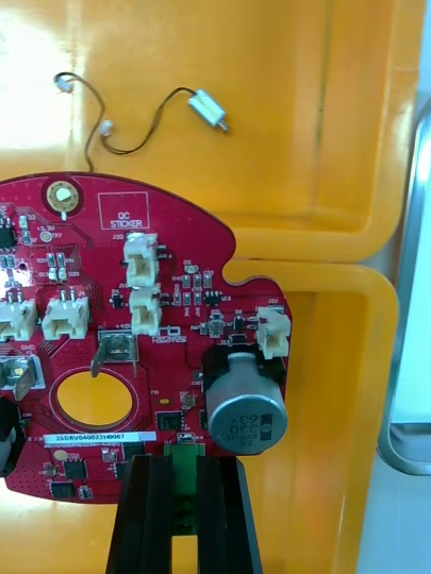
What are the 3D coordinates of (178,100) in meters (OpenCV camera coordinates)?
(-0.022, -0.112, 0.246)

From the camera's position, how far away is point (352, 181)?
222 mm

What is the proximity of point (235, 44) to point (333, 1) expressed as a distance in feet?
0.206

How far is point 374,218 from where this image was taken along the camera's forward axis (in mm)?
210

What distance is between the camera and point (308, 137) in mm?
262

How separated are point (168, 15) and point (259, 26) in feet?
0.177

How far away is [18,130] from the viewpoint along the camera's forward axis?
0.236m

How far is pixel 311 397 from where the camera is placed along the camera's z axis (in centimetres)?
28.7

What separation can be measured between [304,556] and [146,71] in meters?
0.334

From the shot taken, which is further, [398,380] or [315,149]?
[398,380]

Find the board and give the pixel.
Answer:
(103, 316)

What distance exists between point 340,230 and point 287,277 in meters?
0.037

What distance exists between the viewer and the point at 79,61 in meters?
0.233

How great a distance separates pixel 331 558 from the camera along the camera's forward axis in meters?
0.256

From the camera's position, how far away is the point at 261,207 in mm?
268

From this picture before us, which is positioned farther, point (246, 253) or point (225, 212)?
point (225, 212)

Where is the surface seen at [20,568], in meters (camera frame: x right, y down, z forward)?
(-0.141, 0.204, 0.297)

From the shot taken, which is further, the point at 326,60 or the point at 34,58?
the point at 326,60
